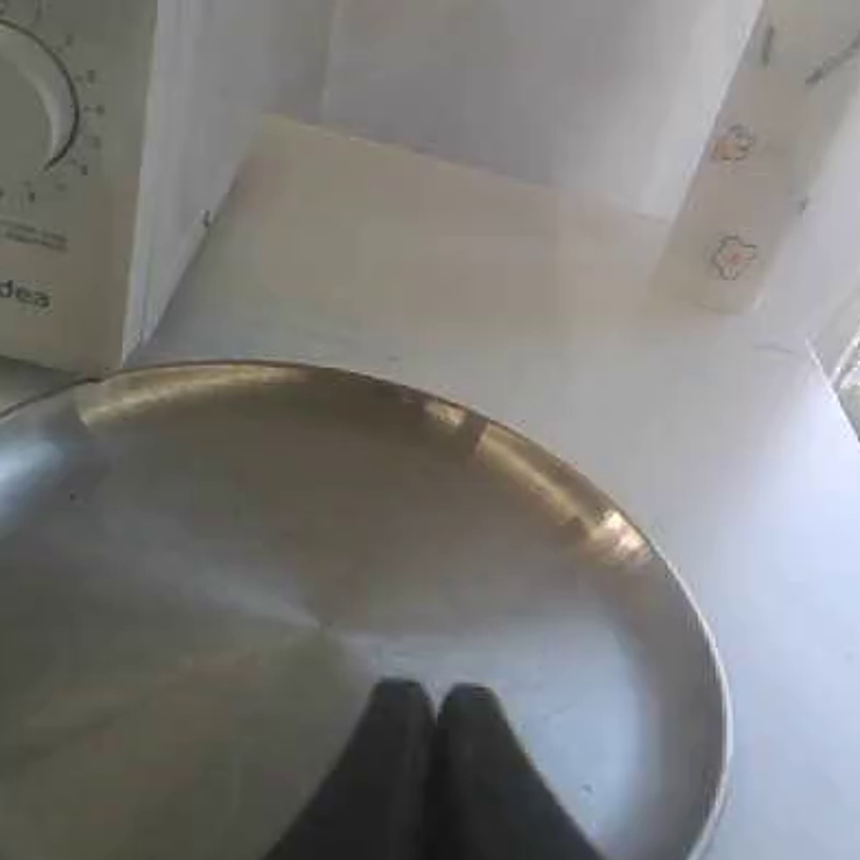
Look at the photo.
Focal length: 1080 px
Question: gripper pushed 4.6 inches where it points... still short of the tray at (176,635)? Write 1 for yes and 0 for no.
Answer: 1

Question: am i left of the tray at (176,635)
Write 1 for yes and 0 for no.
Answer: 0

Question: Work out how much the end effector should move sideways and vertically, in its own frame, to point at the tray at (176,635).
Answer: 3.1 inches left, then 3.6 inches down

